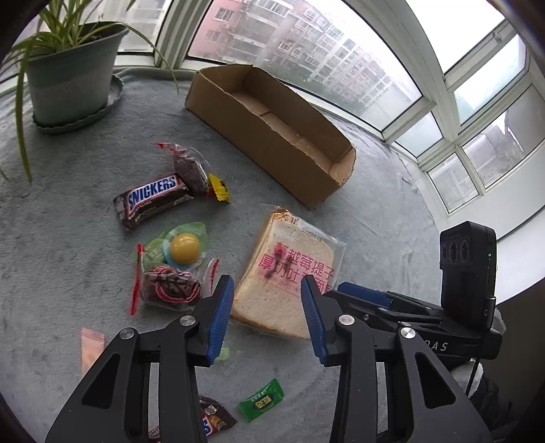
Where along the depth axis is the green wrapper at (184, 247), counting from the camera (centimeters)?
The distance between the lens and the green wrapper at (184, 247) is 16.5cm.

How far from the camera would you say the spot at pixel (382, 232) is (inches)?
From the viewpoint of this photo, the spot at pixel (382, 232) is 15.2in away.

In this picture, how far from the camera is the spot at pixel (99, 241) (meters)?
Looking through the camera, the spot at pixel (99, 241) is about 0.139m away.

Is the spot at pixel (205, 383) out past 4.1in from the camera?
Yes

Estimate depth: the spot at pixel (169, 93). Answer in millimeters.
Looking through the camera, the spot at pixel (169, 93) is about 261mm away.

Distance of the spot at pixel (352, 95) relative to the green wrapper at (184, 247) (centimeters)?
Straight-line distance, the green wrapper at (184, 247) to the spot at pixel (352, 95): 67.7cm.

